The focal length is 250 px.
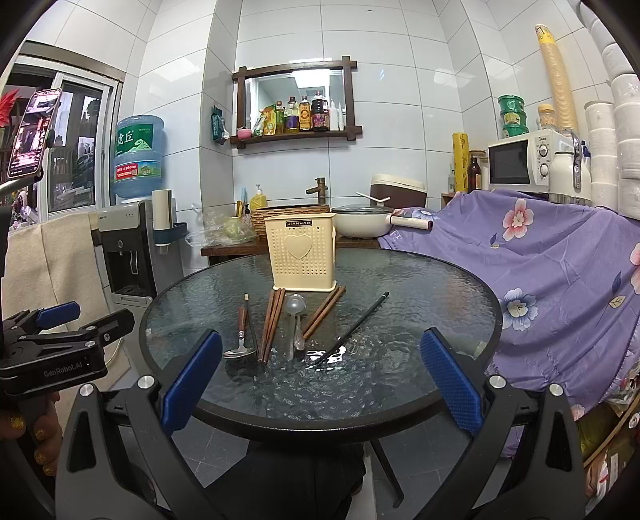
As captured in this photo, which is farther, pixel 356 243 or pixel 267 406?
pixel 356 243

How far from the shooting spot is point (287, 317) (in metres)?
0.41

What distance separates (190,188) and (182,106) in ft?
1.49

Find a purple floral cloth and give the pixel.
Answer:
[540,280]

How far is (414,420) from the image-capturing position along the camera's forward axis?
19.3cm

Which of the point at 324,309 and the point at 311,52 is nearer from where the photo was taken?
the point at 324,309

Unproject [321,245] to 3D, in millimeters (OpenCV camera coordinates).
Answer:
(4, -25, 486)

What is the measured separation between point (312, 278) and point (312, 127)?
1.04 m

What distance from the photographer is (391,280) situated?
56.0cm

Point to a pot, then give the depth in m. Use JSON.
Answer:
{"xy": [360, 222], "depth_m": 1.000}

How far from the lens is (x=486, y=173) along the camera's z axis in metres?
0.98

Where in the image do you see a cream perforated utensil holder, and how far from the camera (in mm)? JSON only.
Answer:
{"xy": [302, 250], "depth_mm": 495}

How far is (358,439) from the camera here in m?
0.18

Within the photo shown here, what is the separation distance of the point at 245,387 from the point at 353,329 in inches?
7.10

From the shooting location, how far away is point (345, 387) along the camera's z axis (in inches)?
9.57

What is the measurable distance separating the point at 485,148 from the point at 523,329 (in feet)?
3.49

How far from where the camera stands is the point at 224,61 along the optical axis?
41.60 inches

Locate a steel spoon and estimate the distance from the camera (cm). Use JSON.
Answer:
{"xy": [295, 306], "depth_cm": 41.8}

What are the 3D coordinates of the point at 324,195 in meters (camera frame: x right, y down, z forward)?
(0.027, -0.348, 1.341)

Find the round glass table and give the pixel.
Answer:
[420, 288]

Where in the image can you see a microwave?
(524, 162)

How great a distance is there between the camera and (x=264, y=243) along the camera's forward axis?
1.06 metres

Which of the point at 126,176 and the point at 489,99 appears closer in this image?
the point at 126,176
